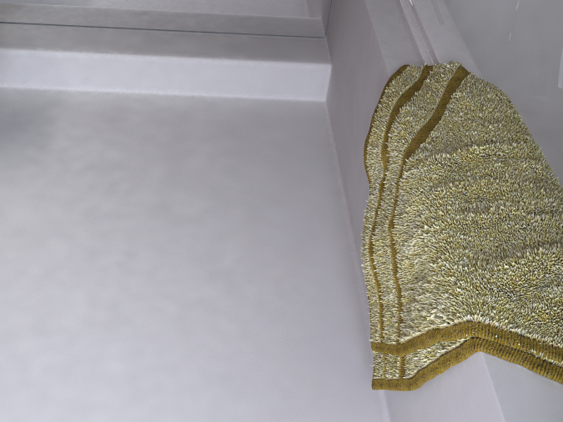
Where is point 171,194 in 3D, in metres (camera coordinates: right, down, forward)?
(-0.29, -0.04, 1.93)

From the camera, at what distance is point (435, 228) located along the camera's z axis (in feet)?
3.93

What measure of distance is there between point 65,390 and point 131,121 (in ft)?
3.17

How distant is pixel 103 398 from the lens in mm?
1428

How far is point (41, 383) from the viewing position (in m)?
1.44

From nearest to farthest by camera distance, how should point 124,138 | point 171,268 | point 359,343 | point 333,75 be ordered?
point 359,343 → point 171,268 → point 124,138 → point 333,75

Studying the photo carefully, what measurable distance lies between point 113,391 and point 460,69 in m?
0.94

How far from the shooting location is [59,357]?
1.49 meters

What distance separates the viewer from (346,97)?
204 centimetres

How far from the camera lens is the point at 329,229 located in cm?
189

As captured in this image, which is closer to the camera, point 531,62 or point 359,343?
point 359,343

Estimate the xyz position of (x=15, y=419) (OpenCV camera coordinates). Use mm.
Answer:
(-508, 400, 1367)

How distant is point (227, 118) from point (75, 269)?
0.75 meters

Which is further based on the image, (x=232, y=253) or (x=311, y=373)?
(x=232, y=253)

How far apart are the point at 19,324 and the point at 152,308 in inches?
11.3

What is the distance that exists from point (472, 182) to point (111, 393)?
0.79 m

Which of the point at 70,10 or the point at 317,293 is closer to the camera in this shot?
the point at 317,293

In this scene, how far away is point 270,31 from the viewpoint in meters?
2.37

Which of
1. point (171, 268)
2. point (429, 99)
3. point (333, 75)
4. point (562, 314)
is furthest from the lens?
point (333, 75)

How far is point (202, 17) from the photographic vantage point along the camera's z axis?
232cm

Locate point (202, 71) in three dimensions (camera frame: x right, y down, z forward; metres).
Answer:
(-0.24, -0.42, 2.26)

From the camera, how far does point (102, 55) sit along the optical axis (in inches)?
86.8

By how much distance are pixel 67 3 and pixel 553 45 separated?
145 cm
